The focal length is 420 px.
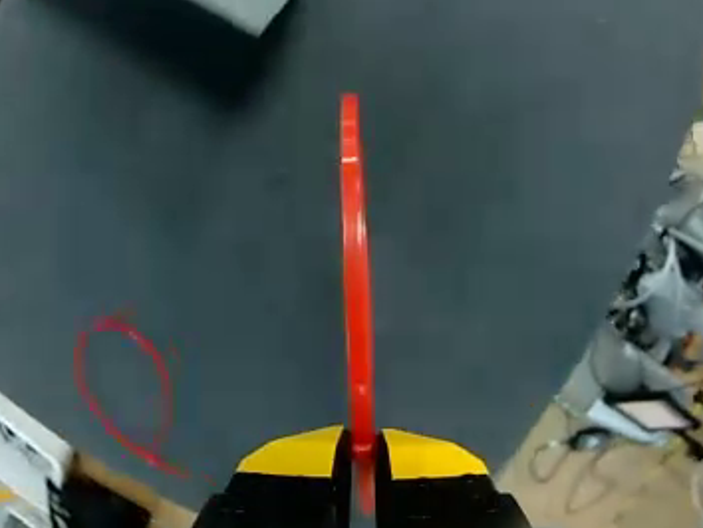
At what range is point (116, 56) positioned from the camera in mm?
274

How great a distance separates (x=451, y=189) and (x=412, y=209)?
0.118 feet

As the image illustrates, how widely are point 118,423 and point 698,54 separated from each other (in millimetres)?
732

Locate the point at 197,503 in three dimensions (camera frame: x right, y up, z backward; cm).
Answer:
(-16.0, -24.6, -36.2)

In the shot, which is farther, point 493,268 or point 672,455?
point 672,455

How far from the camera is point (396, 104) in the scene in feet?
1.00

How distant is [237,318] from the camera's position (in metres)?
0.33

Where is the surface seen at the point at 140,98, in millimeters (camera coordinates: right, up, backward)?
(-168, 129, -284)

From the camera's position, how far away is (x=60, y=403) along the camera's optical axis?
326mm

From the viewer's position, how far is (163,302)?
12.50 inches

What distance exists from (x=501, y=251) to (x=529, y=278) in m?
0.04

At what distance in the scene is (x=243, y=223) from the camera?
31.2 centimetres

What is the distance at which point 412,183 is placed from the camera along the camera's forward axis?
319 millimetres

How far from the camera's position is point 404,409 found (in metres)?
0.36

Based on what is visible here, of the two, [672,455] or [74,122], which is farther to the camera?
[672,455]

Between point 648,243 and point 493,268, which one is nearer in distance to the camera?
point 493,268

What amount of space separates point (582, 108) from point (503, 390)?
270 mm
